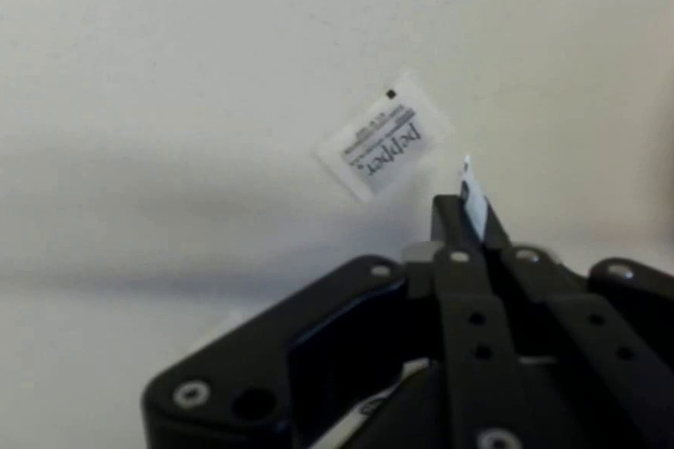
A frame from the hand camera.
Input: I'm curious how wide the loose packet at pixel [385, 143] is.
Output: 2.6 cm.
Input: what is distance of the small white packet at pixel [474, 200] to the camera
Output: 16.0 cm.
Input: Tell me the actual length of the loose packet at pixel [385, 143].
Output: 4.1 cm.
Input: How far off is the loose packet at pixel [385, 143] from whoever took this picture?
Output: 18.4 cm.
